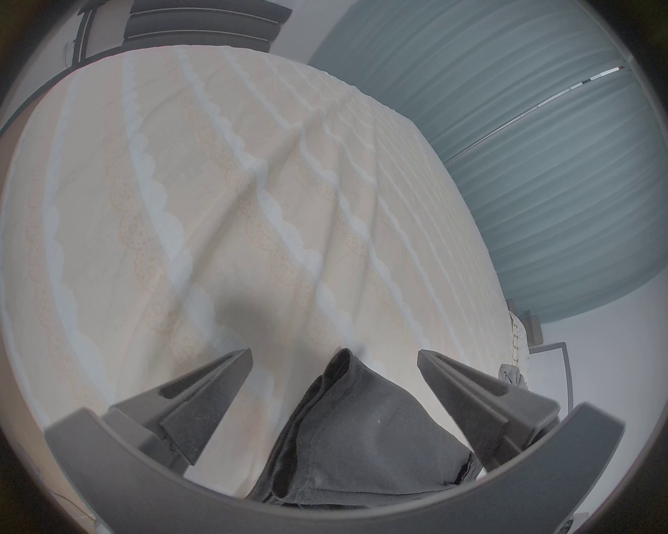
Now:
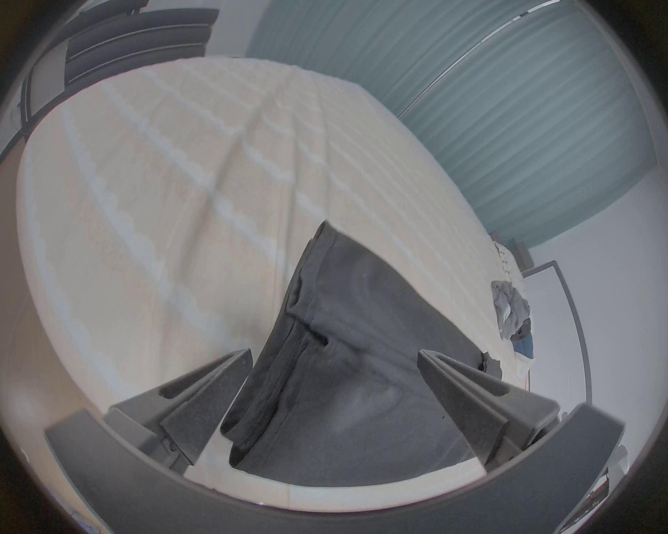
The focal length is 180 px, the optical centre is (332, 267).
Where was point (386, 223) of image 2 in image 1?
[420, 323]
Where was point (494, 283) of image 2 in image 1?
[502, 367]
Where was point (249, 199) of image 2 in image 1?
[244, 298]
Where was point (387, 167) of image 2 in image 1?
[433, 234]
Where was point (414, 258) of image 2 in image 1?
hidden
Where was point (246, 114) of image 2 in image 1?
[280, 136]
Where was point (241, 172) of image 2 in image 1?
[243, 244]
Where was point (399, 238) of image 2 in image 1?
[429, 342]
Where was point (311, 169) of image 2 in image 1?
[349, 243]
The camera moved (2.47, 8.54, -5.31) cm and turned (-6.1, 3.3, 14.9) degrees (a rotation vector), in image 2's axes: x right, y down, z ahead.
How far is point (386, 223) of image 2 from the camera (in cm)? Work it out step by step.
Same point in image 1: (420, 323)
Lens distortion: too large to triangulate
Estimated depth ≈ 26.5 cm
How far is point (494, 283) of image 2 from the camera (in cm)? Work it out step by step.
Same point in image 1: (502, 367)
Lens distortion: too large to triangulate
Estimated depth ≈ 56.3 cm
